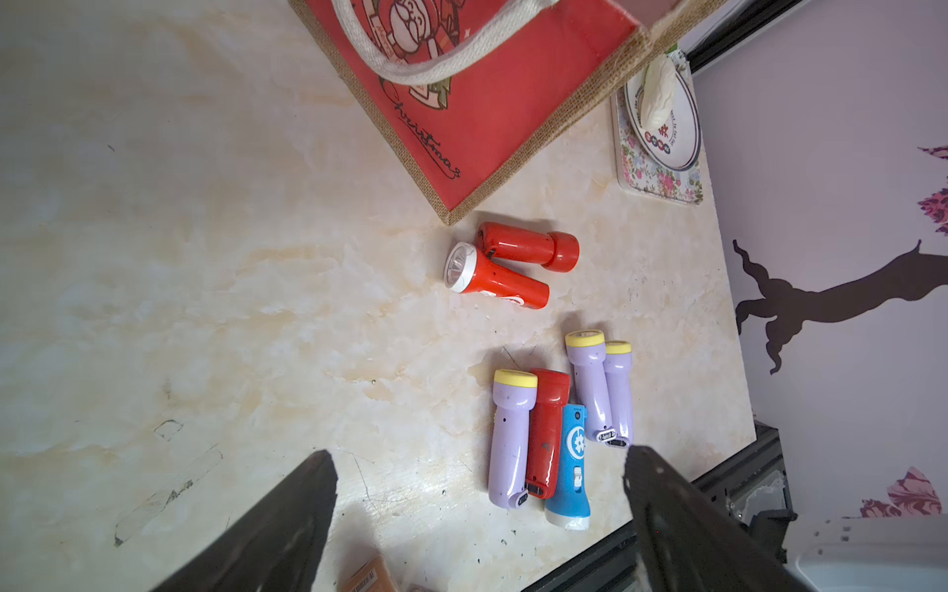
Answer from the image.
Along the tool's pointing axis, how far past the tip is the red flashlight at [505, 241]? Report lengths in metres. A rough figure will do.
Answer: 0.28 m along the approach axis.
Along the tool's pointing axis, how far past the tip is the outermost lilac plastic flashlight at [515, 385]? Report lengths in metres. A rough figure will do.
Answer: 0.19 m along the approach axis.
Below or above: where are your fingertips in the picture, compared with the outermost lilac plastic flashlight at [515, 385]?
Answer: The fingertips appear below the outermost lilac plastic flashlight at [515, 385] in the picture.
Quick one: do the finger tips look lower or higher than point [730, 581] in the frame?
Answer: In the frame, the finger tips appear higher than point [730, 581].
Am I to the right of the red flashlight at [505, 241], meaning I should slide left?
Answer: no
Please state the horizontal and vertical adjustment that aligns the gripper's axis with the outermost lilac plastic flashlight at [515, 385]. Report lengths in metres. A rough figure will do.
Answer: You'd move 0.04 m to the right and 0.15 m down.
